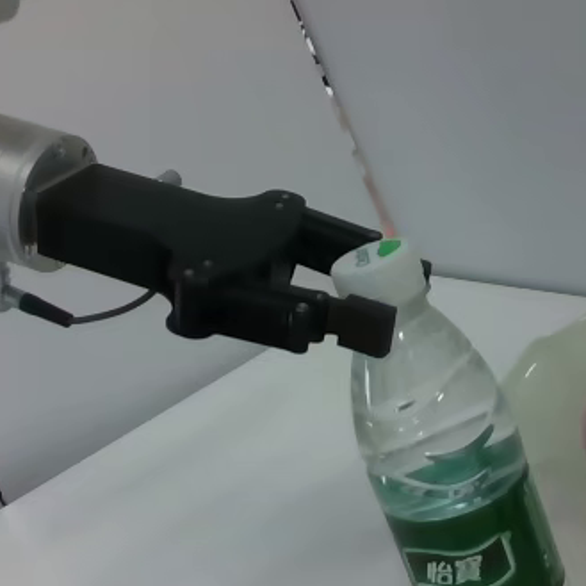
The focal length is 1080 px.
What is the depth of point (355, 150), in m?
0.94
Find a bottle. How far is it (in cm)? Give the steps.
Position in the image: (439, 439)
Edge pixels: (372, 486), (519, 437)
Size in pixels = sqrt((519 - 372)^2 + (486 - 437)^2) = 155 px
Real size: about 5.8 cm
Distance from the camera = focal length * real size / size in pixels = 1080 * 5.8 / 155 = 40.4 cm
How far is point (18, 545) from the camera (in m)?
0.78
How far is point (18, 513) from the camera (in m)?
0.83
